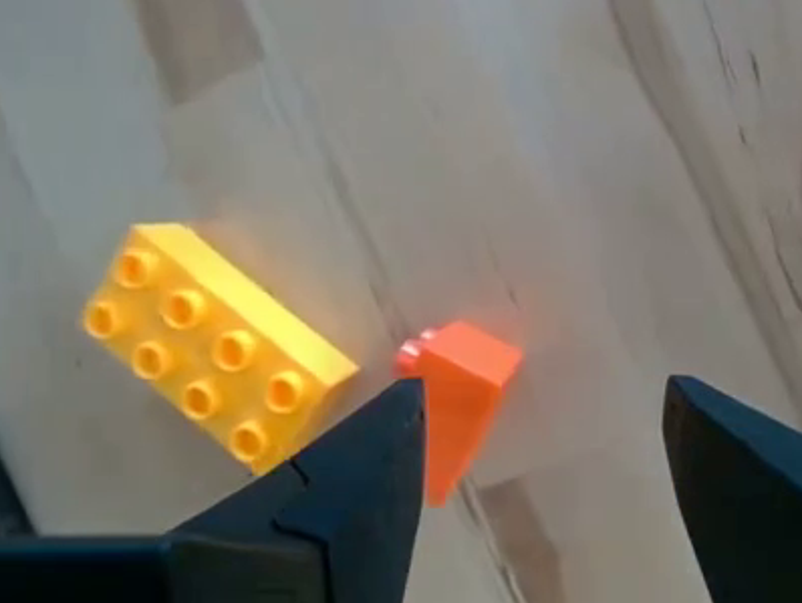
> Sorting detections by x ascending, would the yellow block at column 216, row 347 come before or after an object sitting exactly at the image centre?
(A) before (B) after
A
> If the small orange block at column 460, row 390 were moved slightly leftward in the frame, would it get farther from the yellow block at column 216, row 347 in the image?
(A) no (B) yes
A
